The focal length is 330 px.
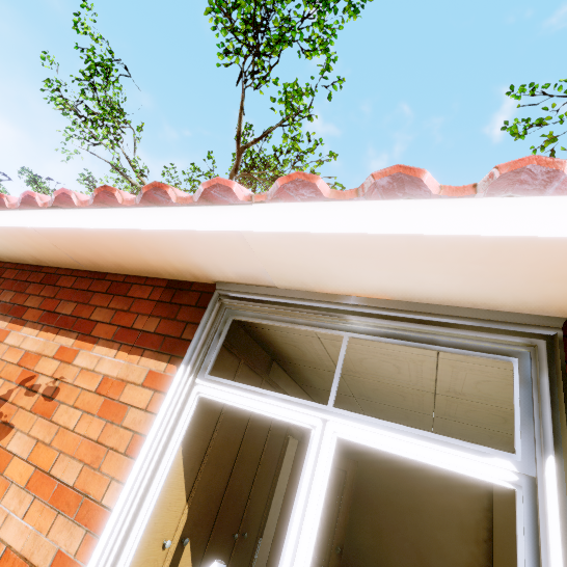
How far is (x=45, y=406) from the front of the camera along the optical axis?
2.40m

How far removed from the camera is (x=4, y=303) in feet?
10.9

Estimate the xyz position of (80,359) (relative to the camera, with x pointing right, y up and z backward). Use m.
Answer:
(-1.54, -0.58, -2.53)

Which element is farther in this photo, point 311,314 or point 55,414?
point 55,414

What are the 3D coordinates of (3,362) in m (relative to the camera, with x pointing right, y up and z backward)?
(-2.37, -0.67, -2.82)

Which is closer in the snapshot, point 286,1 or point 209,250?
point 209,250

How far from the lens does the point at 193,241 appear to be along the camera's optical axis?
2024mm

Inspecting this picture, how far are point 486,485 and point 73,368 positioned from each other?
5772 mm

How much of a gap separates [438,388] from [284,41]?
385 inches

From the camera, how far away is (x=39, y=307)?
3076 millimetres

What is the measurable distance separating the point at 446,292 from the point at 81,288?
298 cm

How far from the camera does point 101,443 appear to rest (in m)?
2.08

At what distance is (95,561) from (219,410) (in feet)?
3.60

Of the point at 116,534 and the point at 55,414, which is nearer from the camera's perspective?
the point at 116,534

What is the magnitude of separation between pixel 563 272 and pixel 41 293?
155 inches

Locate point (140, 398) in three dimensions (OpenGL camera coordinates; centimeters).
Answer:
(-92, -74, -216)

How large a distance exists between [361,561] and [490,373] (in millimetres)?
4252

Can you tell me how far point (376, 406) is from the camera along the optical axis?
4722 mm

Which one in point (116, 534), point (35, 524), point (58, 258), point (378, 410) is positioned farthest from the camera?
point (378, 410)

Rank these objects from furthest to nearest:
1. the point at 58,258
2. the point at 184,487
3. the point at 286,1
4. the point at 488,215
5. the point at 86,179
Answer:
1. the point at 86,179
2. the point at 286,1
3. the point at 58,258
4. the point at 184,487
5. the point at 488,215

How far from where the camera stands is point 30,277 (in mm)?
3420

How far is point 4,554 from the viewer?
74.8 inches

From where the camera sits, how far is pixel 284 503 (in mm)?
4872
